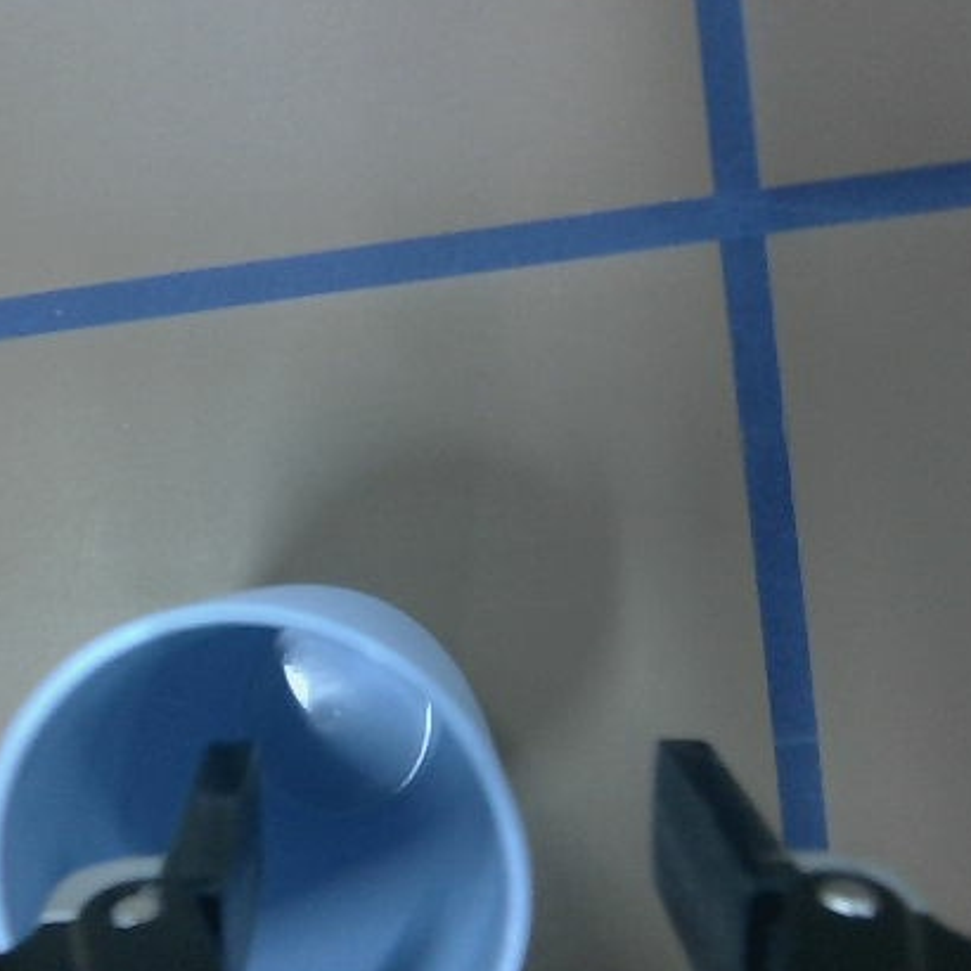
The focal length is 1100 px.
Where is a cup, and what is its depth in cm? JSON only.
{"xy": [389, 946], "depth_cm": 20.7}
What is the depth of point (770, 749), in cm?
24.8
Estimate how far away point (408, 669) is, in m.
0.176
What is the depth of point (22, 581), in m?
0.268
